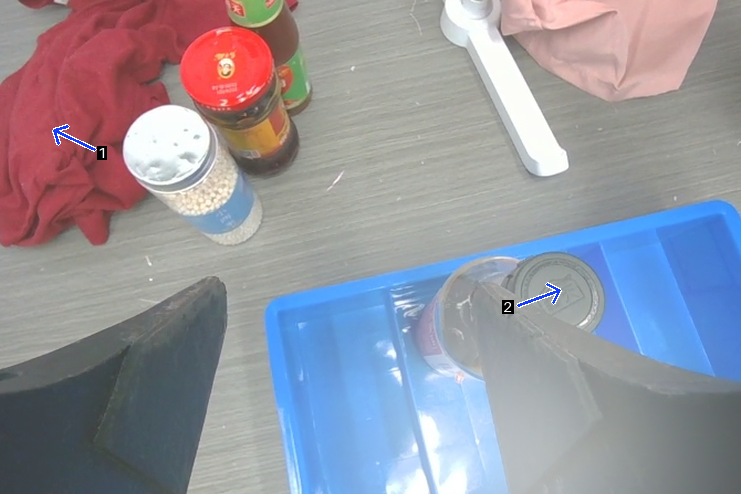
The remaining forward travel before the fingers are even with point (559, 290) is 0.6 cm.
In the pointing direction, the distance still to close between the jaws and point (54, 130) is 25.2 cm.
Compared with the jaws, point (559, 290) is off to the right.
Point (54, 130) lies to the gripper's left.
